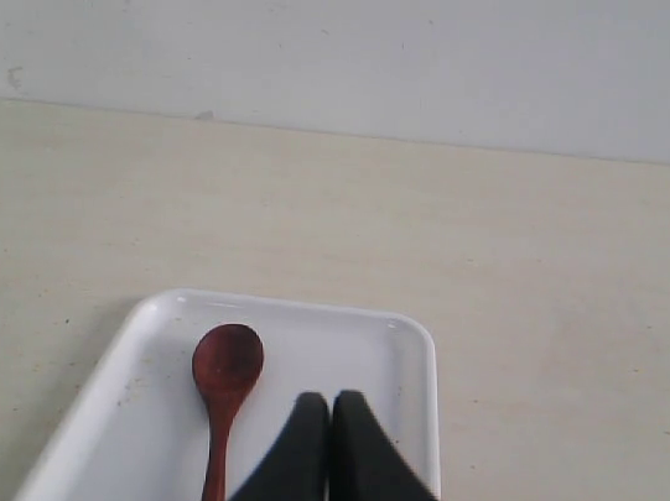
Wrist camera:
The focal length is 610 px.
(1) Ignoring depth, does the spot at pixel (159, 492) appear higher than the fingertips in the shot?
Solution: No.
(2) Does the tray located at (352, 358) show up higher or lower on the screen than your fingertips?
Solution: The tray located at (352, 358) is higher in the image.
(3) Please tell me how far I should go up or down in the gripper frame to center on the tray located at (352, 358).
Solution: The gripper should go 11.5 centimeters down.
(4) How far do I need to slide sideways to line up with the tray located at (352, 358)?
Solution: Something like 1.2 centimeters to the right.
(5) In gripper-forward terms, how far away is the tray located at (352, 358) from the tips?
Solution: 24.0 centimeters ahead.
